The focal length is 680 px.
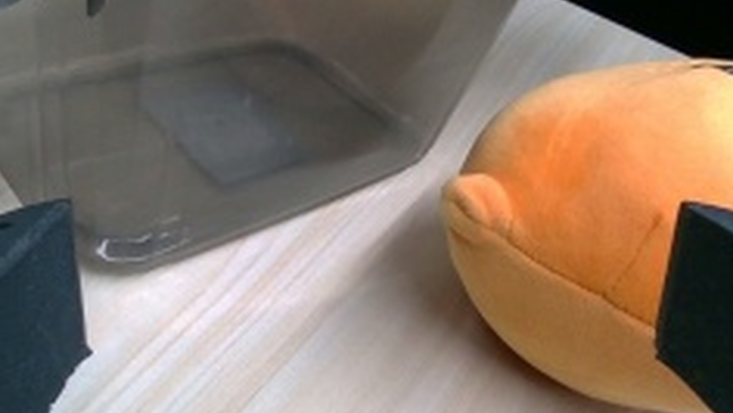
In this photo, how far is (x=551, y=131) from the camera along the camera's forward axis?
217mm

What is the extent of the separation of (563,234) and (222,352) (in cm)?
11.3

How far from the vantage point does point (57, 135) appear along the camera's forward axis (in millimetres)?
191

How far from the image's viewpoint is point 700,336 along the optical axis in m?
0.10

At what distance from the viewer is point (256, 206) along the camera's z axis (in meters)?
0.25

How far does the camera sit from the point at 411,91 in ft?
0.91

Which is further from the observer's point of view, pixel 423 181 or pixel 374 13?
pixel 423 181

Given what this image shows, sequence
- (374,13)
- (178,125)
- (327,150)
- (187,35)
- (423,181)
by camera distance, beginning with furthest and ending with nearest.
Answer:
(423,181), (327,150), (374,13), (178,125), (187,35)

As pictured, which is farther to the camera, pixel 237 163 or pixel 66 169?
pixel 237 163

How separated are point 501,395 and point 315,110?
119mm

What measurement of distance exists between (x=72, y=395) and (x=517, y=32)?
41.4 centimetres

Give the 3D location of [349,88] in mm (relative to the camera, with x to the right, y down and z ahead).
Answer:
(-7, -43, 243)

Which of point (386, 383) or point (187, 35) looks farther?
point (386, 383)

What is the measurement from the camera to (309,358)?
0.747 feet

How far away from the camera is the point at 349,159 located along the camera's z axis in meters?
0.28

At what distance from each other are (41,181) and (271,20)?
0.305 ft

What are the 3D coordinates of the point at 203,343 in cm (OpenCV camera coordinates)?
(-5.4, 4.5, 21.9)

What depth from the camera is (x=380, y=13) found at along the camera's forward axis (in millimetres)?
224

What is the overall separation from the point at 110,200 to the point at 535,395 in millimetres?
161

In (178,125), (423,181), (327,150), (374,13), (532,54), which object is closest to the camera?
(178,125)

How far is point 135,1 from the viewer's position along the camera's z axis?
0.16 meters

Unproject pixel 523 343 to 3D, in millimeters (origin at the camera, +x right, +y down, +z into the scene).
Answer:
(51, 45, 230)

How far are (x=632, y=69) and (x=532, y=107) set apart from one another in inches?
1.49
